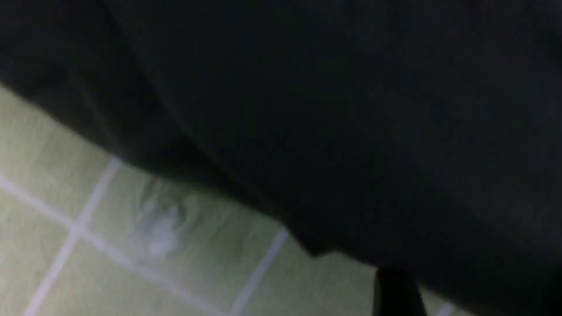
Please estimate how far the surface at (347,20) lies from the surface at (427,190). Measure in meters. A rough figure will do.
The distance is about 0.05 m.
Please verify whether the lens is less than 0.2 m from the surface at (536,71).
yes
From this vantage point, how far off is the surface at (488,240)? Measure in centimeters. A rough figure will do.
Its depth is about 13 cm.
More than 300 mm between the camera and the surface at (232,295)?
no
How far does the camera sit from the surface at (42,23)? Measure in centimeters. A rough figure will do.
13 cm or so.
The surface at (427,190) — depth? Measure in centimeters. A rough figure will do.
It's 13 cm away.
